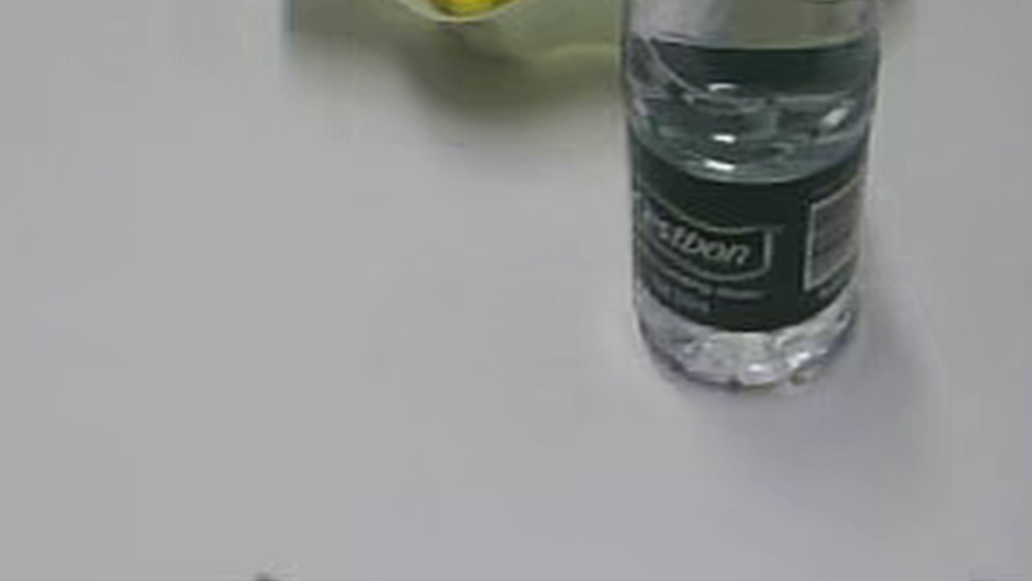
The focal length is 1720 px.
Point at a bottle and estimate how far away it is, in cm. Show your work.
Position in the image: (753, 12)
Opposite edges: (624, 47), (876, 47)
Apparent size = 876 - 624 = 252 px
True size ~ 5.5 cm
Depth = focal length * true size / apparent size = 1720 * 5.5 / 252 = 37.5 cm
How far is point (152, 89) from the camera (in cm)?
53.6
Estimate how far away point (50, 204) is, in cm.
50.2
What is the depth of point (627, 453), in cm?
42.9
